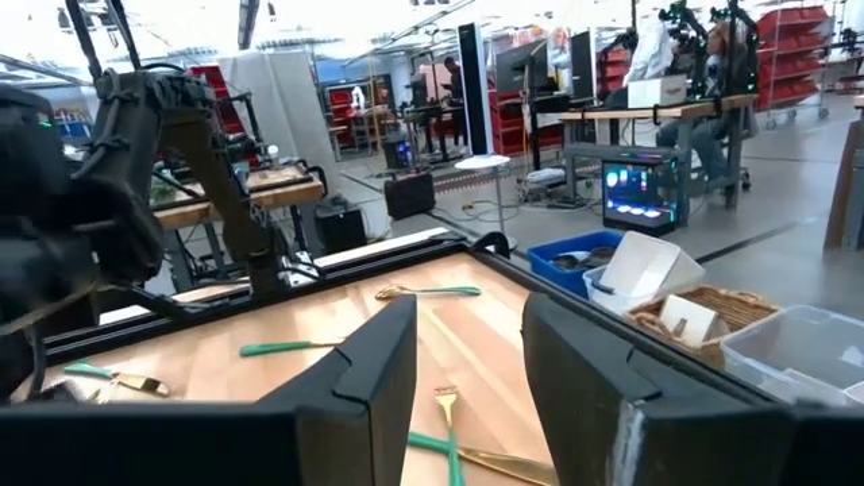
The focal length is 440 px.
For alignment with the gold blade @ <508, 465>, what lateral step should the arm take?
Right 2.0 inches.
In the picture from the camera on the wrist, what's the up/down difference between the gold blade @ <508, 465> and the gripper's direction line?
Down 9.4 inches.
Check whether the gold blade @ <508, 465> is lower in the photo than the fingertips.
Yes.
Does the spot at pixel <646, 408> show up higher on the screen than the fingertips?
No.
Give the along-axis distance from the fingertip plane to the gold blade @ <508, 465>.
6.9 inches.
